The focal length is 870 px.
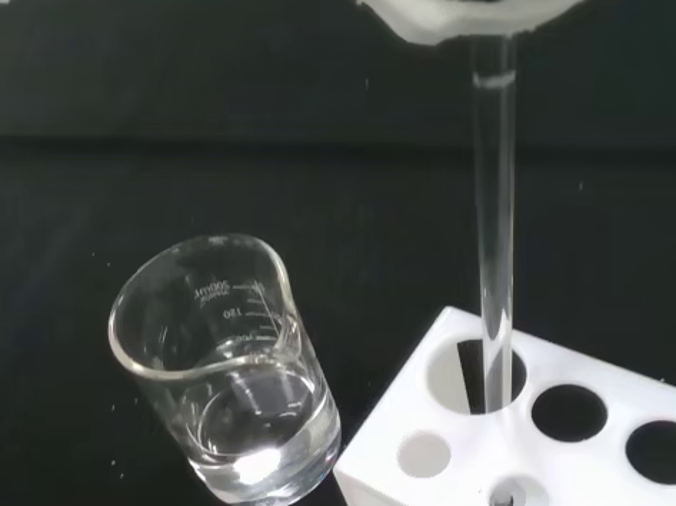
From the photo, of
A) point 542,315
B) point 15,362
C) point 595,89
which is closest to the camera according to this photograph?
point 542,315

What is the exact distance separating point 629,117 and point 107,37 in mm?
393

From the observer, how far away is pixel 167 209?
511mm

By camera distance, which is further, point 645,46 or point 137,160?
point 137,160

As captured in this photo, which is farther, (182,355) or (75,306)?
(75,306)

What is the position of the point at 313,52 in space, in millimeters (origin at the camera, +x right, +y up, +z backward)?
(-16, 135, -590)

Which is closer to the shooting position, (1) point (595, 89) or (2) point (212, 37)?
(1) point (595, 89)

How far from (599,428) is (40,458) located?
0.263 m

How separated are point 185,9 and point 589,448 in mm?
519

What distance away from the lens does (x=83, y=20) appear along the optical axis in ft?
2.279

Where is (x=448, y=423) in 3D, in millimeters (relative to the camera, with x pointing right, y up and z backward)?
(34, -53, -268)

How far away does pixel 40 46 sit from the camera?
2.241 ft

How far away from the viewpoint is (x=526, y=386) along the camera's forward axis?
272 mm

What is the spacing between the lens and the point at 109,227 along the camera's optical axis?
1.677 ft

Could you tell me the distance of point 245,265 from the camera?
341 millimetres

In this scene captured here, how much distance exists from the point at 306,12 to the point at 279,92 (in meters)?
0.092

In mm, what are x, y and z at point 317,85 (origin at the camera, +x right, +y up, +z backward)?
(-13, 108, -563)

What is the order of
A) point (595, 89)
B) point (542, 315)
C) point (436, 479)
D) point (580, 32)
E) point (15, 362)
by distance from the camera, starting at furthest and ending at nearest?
1. point (580, 32)
2. point (595, 89)
3. point (15, 362)
4. point (542, 315)
5. point (436, 479)

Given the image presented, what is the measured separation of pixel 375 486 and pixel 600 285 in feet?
0.622

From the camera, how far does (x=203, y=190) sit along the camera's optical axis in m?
0.515

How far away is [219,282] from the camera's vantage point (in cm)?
35.0

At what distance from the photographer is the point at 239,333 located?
0.373 m

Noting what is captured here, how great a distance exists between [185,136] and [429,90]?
15.6cm
